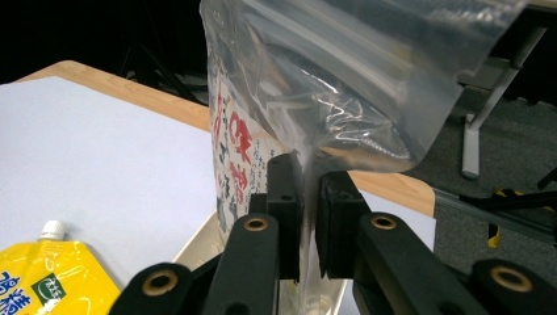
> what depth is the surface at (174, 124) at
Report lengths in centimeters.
47.1 cm or so.
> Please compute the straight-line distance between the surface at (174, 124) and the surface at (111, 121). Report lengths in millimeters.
It's about 104 mm.
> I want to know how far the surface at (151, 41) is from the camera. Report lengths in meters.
Roughly 1.491 m.
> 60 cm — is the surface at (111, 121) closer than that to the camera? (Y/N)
Y
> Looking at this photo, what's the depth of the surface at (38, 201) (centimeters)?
The depth is 35.5 cm.
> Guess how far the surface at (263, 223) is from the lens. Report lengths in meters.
I'd estimate 0.068 m.
